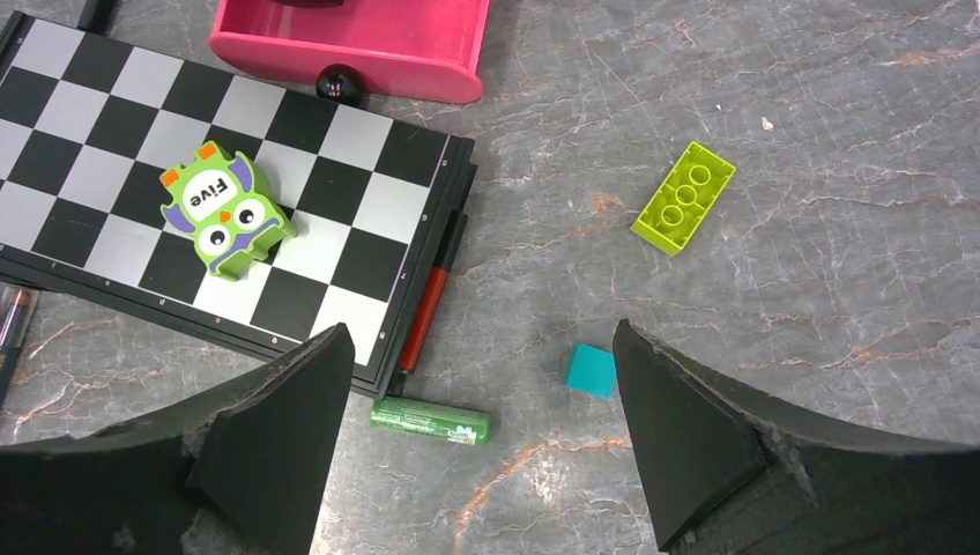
Which word wrongly describes where the teal block near (x=591, y=370) is relative to the small green tube near (x=431, y=420), left or right?
[1] left
[2] right
1
Wedging a spacer between the lime brick near (x=684, y=197) and the small green tube near (x=431, y=420), should it be placed just right or left of the small green tube near (x=431, y=420) in the image?
[1] left
[2] right
2
Suppose the teal block near (x=591, y=370) and the red pencil near (x=425, y=315) trade spots. Would the teal block near (x=591, y=370) then be the one farther right in the image?
[1] no
[2] yes
1
A vertical line starts at the photo's centre and slides sideways. To reach a side edge without ever crossing the lime brick near (x=684, y=197), which way should it slide, right or left?
[1] left
[2] right
1
If a tool sits on the right side of the green owl block near (x=225, y=212) in the camera's view and pushes it sideways, will the green owl block near (x=225, y=212) move away from the gripper?
[1] no
[2] yes
2
Suppose wrapping paper unrolled sideways across the frame reached the red pencil near (x=425, y=315) first and the green owl block near (x=225, y=212) second. Which edge, right or left, did it start at?
[1] left
[2] right
2
